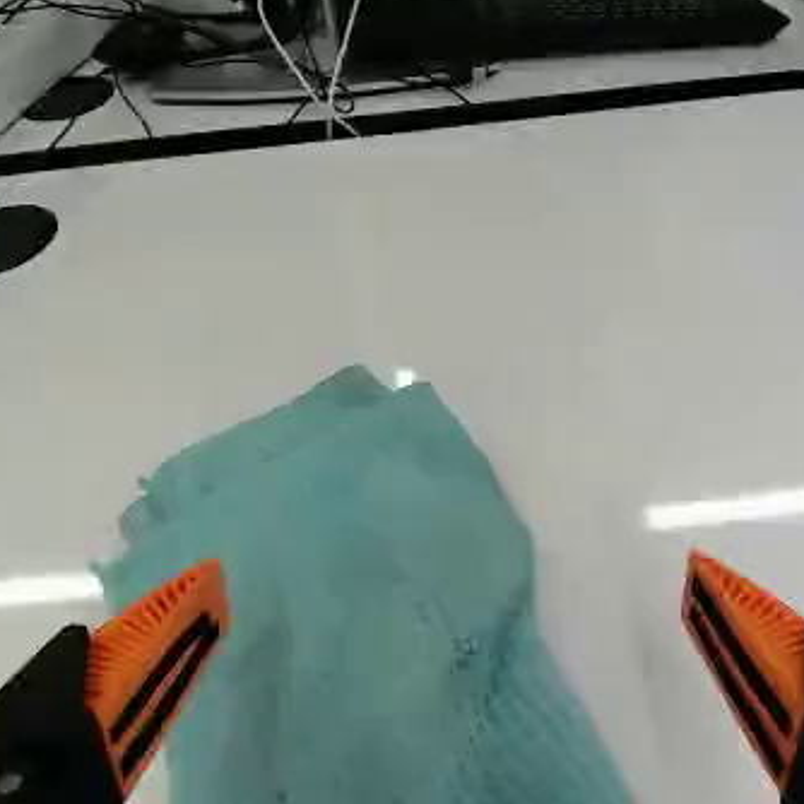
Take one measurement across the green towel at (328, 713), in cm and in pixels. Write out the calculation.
True size: about 15.0 cm
Edges: (171, 775), (537, 633)
Size in the image = sqrt((537 - 171)^2 + (775 - 633)^2) = 393 px
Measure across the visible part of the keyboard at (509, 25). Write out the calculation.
True size: about 42.5 cm
Edges: (354, 33), (782, 12)
Size in the image = sqrt((782 - 354)^2 + (33 - 12)^2) = 429 px
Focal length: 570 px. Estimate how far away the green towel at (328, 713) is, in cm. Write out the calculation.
Depth = focal length * true size / size in the image = 570 * 15.0 / 393 = 21.8 cm
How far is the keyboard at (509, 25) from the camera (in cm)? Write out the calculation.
Depth = focal length * true size / size in the image = 570 * 42.5 / 429 = 56.5 cm
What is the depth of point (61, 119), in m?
0.540
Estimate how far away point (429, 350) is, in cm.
36.0
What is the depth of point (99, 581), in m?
0.265
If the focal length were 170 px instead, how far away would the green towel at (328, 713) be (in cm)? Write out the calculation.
Depth = focal length * true size / size in the image = 170 * 15.0 / 393 = 6.5 cm
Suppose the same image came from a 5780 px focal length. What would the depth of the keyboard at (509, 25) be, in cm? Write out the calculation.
Depth = focal length * true size / size in the image = 5780 * 42.5 / 429 = 572.6 cm
